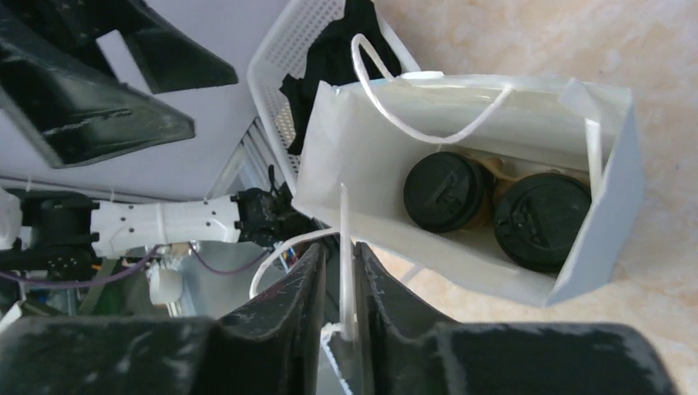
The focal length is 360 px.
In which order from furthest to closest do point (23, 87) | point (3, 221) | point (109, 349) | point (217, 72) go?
point (3, 221)
point (217, 72)
point (23, 87)
point (109, 349)

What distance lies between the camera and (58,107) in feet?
0.635

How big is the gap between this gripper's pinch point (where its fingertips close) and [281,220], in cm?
47.1

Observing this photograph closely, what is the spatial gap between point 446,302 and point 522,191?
0.220m

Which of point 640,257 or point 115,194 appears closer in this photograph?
point 640,257

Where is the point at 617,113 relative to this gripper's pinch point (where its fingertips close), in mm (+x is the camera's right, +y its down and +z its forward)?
(133, -62, 21)

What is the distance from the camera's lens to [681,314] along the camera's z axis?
1.093 feet

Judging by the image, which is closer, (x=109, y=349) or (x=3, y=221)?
(x=109, y=349)

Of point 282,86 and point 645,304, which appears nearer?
point 645,304

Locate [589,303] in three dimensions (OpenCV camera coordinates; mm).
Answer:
(259, 111, 380)

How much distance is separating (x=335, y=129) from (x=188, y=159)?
625 mm

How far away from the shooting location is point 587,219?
168 millimetres

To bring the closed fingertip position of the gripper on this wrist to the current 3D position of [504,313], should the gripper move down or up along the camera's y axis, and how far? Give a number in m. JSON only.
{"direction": "down", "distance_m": 0.119}

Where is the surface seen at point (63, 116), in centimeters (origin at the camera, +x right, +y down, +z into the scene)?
(-16.0, -4.7, 19.7)

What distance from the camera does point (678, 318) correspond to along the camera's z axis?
0.333 meters

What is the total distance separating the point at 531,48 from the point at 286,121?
40.3 centimetres

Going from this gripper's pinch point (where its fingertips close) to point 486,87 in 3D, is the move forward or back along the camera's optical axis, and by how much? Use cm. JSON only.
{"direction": "forward", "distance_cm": 6.8}

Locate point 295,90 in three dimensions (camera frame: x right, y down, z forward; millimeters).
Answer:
(-87, -177, 572)

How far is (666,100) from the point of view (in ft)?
1.177

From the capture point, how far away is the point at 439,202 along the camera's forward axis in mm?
380

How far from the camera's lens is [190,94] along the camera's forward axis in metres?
0.724

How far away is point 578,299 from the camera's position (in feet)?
1.267

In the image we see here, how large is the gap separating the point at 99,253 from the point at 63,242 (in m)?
0.043

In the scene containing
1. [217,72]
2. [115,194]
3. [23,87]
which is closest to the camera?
[23,87]

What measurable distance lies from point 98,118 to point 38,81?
3.0cm

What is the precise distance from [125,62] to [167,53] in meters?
0.450

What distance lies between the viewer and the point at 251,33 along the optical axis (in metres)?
0.693
